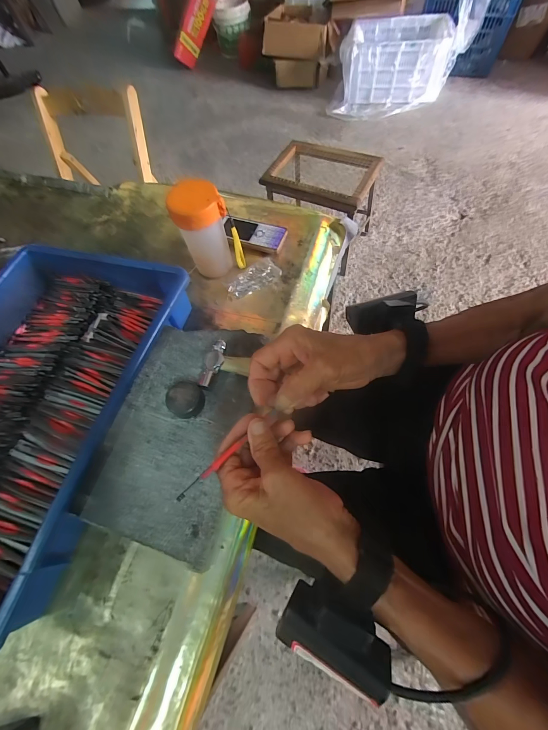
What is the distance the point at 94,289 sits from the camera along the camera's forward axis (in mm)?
474

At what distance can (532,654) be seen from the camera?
20.1cm

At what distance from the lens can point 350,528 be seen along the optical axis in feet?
0.712

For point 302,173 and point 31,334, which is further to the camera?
point 302,173

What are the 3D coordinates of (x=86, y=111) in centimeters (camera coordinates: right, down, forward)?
(-56.3, -76.3, 88.6)

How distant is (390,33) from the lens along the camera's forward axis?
1608 millimetres

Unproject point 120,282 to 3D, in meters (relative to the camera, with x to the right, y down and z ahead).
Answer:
(-0.238, -0.130, 0.468)

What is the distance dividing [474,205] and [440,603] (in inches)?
60.17

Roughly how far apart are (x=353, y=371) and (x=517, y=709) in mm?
219

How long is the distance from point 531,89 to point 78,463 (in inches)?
104.12

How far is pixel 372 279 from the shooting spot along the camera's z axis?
3.762 feet

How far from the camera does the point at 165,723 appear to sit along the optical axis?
28.5 centimetres

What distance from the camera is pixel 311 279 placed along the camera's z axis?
0.491 metres

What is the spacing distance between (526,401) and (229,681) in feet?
2.783

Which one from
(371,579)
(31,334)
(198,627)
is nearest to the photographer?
(371,579)

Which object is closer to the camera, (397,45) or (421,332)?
(421,332)

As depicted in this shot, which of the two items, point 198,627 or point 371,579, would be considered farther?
point 198,627

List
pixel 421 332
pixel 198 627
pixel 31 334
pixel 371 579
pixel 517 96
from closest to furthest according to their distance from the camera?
1. pixel 371 579
2. pixel 421 332
3. pixel 198 627
4. pixel 31 334
5. pixel 517 96

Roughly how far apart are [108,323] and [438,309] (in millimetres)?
1034

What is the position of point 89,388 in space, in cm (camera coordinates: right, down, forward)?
(-23.8, 2.9, 39.5)

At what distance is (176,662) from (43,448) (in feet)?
0.865

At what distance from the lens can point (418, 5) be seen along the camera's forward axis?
153.9 cm

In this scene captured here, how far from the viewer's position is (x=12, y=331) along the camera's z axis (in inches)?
18.24
